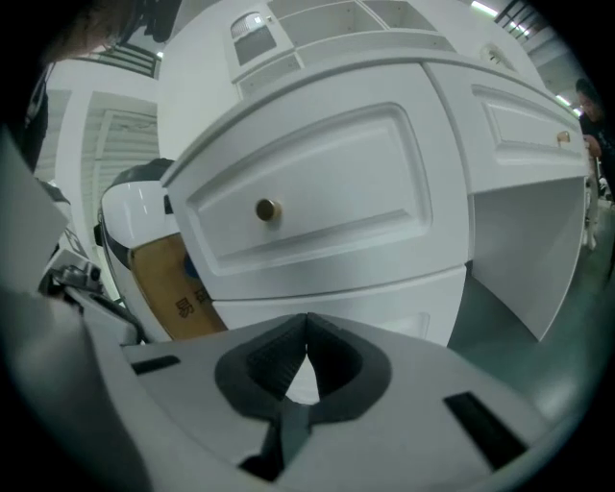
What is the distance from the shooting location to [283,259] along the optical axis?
0.163 metres

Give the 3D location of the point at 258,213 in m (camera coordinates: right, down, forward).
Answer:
(-0.045, -0.028, 0.126)

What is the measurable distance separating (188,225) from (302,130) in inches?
8.22

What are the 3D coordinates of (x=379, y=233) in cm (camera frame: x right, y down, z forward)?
(6.8, -1.0, 12.9)

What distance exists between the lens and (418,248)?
12.2 cm

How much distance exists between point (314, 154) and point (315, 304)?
164 millimetres

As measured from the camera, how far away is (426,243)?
0.389 ft

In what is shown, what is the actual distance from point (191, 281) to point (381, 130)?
1.391ft

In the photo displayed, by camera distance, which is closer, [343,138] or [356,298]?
[343,138]

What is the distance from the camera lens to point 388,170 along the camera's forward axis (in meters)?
0.109

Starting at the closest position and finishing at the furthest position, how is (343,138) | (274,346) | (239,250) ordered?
1. (274,346)
2. (343,138)
3. (239,250)

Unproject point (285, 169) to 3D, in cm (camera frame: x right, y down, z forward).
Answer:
(-2.1, -7.2, 13.0)

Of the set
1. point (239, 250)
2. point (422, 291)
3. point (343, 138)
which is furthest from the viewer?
point (239, 250)

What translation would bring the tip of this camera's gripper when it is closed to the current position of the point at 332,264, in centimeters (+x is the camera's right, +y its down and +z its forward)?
(3.3, -3.2, 4.4)

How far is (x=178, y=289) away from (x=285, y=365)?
327 millimetres

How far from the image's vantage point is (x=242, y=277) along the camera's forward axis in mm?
189

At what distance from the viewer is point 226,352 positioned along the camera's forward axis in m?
0.049

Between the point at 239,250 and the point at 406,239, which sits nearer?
the point at 406,239

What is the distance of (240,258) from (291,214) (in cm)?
9.3

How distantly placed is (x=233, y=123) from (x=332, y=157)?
0.121 metres

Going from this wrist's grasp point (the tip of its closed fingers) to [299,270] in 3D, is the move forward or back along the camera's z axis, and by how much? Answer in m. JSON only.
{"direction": "forward", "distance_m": 0.056}

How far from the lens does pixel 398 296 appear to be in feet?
0.466

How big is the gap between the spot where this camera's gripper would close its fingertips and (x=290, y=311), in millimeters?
87

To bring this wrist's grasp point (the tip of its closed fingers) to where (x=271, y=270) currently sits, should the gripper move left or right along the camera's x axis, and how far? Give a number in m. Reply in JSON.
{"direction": "left", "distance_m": 0.037}

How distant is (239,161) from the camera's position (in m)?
0.138

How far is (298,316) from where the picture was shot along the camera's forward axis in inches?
4.11
